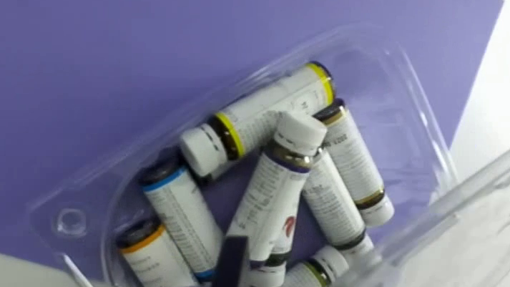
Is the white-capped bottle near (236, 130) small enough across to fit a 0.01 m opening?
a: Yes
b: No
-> b
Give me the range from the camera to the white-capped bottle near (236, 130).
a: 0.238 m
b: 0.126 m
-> a
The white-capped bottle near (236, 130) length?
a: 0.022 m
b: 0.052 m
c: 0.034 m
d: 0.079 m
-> d
